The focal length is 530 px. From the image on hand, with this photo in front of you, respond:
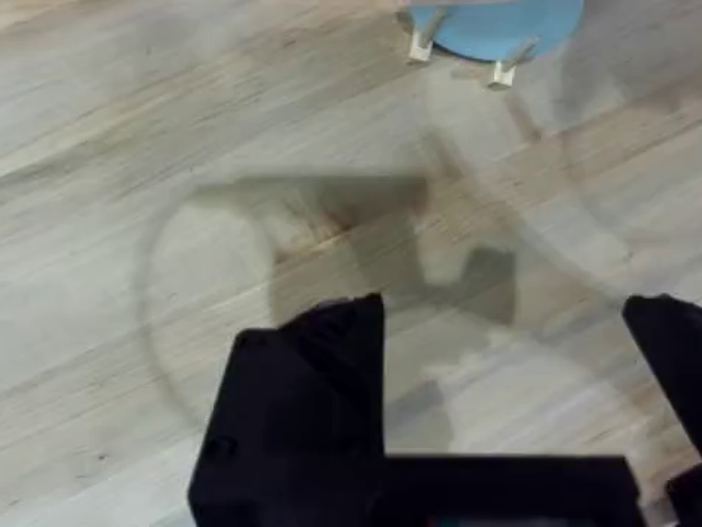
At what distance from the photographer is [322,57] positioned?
0.41m

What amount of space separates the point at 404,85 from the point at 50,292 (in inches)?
12.02

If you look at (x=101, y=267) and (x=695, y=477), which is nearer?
(x=101, y=267)

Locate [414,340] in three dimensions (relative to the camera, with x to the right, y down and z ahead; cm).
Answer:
(5.2, 6.2, 42.6)

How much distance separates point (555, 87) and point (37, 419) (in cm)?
47.3

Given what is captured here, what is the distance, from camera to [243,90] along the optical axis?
1.335ft

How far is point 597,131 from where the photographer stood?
17.03 inches

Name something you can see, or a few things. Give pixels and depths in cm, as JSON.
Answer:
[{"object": "rack", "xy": [421, 49], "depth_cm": 40.0}, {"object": "blue plate", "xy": [492, 22], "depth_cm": 36.9}]

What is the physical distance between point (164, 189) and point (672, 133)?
0.42 m

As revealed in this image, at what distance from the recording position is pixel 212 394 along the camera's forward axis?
414 mm

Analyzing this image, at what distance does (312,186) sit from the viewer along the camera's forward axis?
0.41 m

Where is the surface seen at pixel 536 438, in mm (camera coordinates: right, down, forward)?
(156, 147, 439)

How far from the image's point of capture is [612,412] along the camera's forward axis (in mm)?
444

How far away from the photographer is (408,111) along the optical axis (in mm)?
418

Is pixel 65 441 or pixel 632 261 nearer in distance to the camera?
pixel 65 441

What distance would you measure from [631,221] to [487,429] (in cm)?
21.3

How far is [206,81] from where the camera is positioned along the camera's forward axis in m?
0.40
